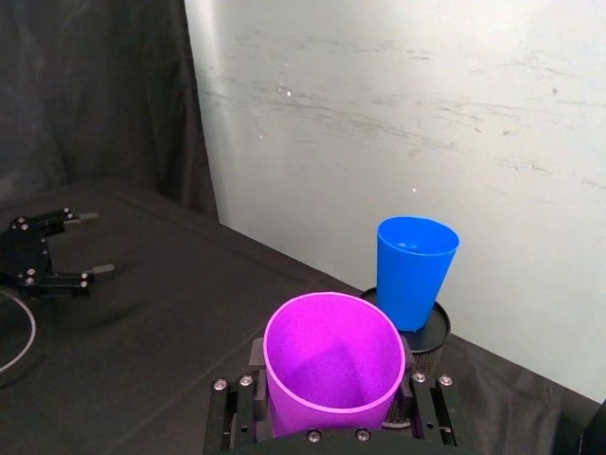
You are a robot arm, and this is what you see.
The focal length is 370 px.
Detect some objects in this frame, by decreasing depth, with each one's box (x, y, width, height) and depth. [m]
- black mesh cup: [360, 287, 91, 141], 0.297 m
- blue cup: [377, 216, 82, 115], 0.267 m

